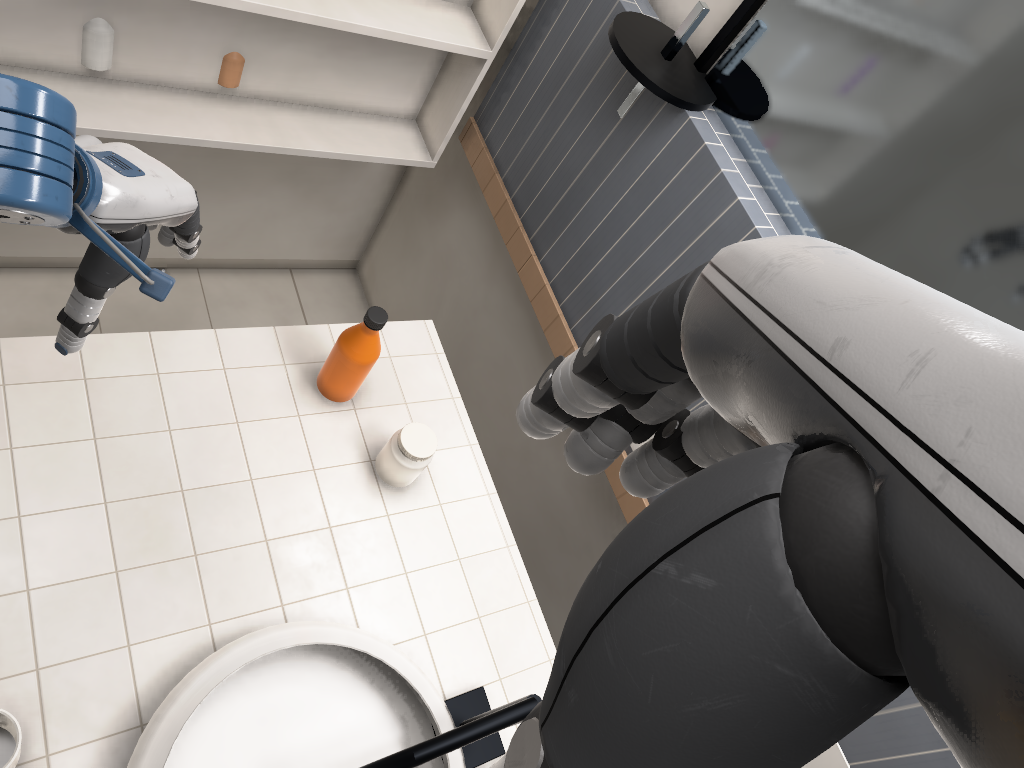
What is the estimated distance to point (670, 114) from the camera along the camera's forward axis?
1.307m

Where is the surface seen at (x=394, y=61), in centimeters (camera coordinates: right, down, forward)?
(-26.9, -73.9, 170.1)

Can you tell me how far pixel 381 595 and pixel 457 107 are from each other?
3.698ft

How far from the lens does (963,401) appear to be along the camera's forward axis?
88 millimetres

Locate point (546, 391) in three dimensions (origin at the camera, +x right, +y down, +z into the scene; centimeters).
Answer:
(1.2, 0.3, 25.4)

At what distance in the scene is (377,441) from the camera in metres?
1.287

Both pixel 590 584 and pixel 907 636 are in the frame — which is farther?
pixel 590 584

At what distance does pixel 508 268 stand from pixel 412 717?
3.788 ft

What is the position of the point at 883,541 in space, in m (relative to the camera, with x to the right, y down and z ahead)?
(0.044, 0.019, 0.088)

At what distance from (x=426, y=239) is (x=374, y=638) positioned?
144.1 centimetres

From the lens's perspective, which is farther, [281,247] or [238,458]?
[281,247]

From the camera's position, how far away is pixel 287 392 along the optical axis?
1.253 metres

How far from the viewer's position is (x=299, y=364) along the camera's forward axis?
1.292m

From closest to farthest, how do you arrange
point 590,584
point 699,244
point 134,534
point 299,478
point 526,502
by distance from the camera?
point 590,584, point 134,534, point 299,478, point 699,244, point 526,502

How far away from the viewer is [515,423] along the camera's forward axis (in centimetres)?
194.7

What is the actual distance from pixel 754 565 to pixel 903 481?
0.83 inches

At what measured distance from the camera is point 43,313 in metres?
2.055

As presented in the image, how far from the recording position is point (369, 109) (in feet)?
5.907

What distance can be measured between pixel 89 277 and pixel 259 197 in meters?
1.667

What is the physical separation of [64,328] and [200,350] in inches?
21.88

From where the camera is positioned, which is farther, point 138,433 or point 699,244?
point 699,244

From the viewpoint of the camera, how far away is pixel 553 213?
1591mm

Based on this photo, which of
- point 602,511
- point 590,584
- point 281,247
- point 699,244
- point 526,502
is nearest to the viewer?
point 590,584
